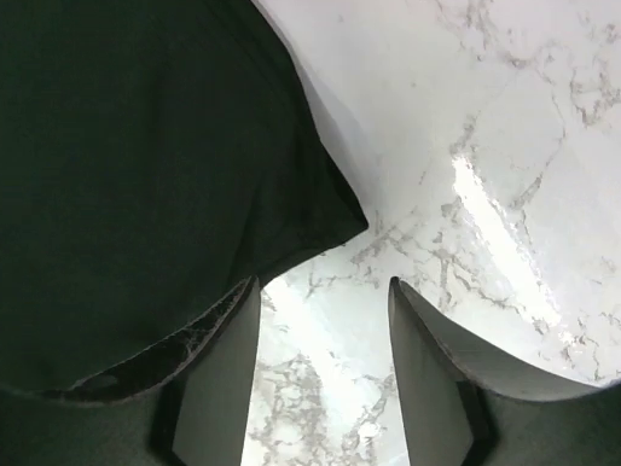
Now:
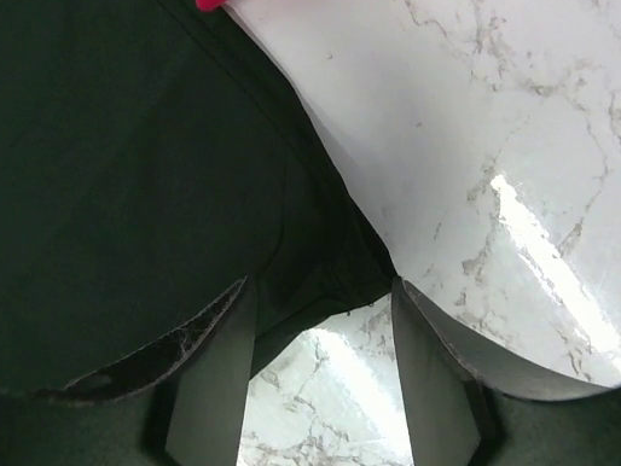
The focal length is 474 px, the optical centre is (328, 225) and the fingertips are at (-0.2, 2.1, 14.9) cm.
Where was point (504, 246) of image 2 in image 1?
[476, 194]
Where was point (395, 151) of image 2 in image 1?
[391, 107]
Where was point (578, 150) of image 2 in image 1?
[542, 115]
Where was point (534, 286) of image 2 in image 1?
[499, 229]
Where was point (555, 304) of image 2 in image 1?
[514, 244]
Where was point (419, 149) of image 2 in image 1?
[412, 106]
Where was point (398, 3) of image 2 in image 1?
out of view
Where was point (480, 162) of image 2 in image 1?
[462, 121]
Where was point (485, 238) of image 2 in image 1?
[461, 186]
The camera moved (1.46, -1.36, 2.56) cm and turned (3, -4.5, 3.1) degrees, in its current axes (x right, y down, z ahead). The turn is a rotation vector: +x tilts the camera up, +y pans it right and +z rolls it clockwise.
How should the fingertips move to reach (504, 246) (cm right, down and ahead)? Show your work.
Same point in image 1: (476, 194)
Lens distortion: small
Corrected for the turn = (476, 194) rotated by (-3, 4.5, -3.1) degrees = (516, 209)
Shift in y = 209 - 246 = -37 px
Pixels from centre = 209 - 225 = -16 px
Depth = (focal length * move down - pixels from centre * move ahead) / shift = (474 * (-1.36) - (-16) * 2.56) / (-37) = (-644.64 - (-40.96)) / (-37) = -603.68 / (-37) = 16.3 cm
Right of the camera = (x - centre x) * depth / focal length = (504 - 328) * 16.3 / 474 = 6.1 cm
Down from the camera = (y - centre y) * depth / focal length = (246 - 225) * 16.3 / 474 = 0.7 cm
Offset = (right, down, depth) - fingertips = (6.1, 0.7, 16.3) - (-0.2, 2.1, 14.9) = (6.3, -1.4, 1.4) cm
Is that point where the fingertips would close? no
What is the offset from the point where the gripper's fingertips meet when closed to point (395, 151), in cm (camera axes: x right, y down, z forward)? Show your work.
Same point in image 1: (391, 107)
Lens distortion: small
Corrected for the turn = (391, 107) rotated by (-3, 4.5, -3.1) degrees = (423, 127)
Shift in x = 423 - 395 = 28 px
Pixels from centre = 423 - 328 = 95 px
Depth = (focal length * move right - pixels from centre * move ahead) / shift = (474 * 1.46 - 95 * 2.56) / 28 = (692.04 - 243.2) / 28 = 448.84 / 28 = 16.0 cm
Right of the camera = (x - centre x) * depth / focal length = (395 - 328) * 16.0 / 474 = 2.3 cm
Down from the camera = (y - centre y) * depth / focal length = (151 - 225) * 16.0 / 474 = -2.5 cm
Offset = (right, down, depth) - fingertips = (2.3, -2.5, 16.0) - (-0.2, 2.1, 14.9) = (2.5, -4.6, 1.1) cm
Is that point where the fingertips would close? no
